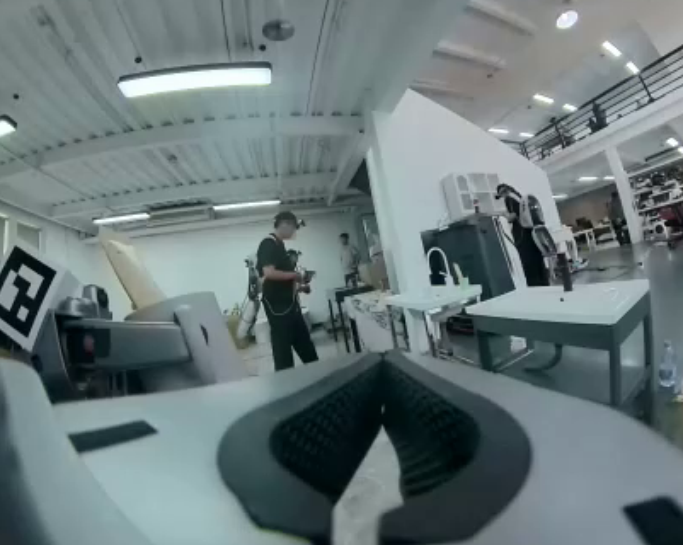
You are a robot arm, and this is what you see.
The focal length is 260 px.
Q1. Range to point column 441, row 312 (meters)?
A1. 1.63 meters

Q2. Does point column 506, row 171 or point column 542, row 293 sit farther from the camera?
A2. Point column 506, row 171

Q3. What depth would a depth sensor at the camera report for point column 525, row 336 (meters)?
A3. 0.82 meters

